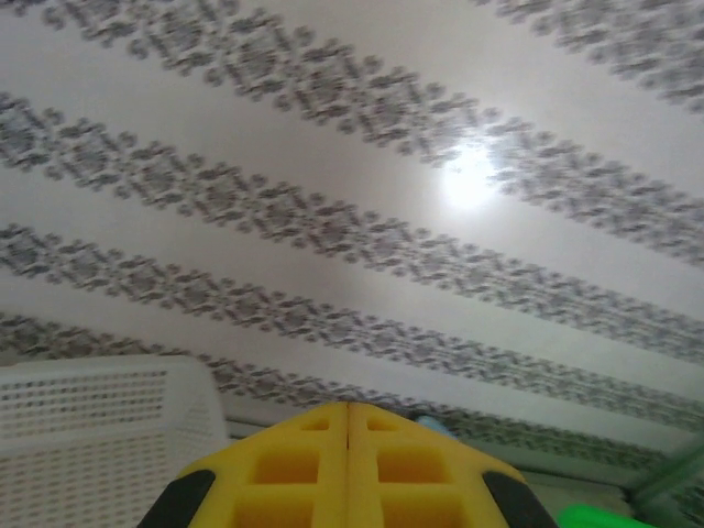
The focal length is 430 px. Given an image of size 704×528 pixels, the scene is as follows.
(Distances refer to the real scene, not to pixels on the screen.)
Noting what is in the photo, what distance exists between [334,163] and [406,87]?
0.305 feet

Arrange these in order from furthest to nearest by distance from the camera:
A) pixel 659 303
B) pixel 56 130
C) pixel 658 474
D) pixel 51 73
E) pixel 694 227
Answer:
pixel 658 474 > pixel 659 303 > pixel 694 227 > pixel 56 130 > pixel 51 73

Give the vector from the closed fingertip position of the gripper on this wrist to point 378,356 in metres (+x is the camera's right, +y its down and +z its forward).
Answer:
(0.045, 0.085, 0.486)

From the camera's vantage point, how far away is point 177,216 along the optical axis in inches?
17.13

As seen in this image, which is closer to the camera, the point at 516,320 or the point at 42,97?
the point at 42,97

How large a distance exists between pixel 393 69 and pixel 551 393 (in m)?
0.53

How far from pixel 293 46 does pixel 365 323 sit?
1.061 ft

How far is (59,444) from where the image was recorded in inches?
19.71

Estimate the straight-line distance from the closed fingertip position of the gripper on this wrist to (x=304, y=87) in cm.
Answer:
33.4

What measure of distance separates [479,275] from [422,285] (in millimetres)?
66

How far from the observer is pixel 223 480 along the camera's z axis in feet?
0.20

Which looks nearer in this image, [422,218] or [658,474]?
[422,218]

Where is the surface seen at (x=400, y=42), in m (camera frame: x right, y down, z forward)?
(0.046, -0.184, 0.351)

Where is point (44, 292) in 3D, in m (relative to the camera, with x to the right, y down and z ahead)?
(-0.338, 0.027, 0.482)

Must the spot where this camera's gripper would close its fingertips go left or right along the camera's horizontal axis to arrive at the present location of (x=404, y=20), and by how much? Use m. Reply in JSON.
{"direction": "right", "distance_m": 0.046}

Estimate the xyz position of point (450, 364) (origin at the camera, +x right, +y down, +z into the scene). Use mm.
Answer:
(146, 134, 598)

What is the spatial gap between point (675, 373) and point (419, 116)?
1.880 feet

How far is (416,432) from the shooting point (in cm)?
7.8

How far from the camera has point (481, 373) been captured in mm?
613

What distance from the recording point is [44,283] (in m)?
0.47

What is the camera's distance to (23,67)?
0.34 m

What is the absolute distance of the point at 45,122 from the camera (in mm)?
370

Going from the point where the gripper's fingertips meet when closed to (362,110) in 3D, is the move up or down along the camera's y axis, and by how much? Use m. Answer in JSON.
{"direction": "up", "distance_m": 0.173}

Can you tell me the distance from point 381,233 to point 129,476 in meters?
0.41

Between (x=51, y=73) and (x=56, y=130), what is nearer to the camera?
(x=51, y=73)

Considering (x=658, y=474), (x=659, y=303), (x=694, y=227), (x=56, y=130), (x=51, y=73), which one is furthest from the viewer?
(x=658, y=474)

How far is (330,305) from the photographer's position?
52.0 centimetres
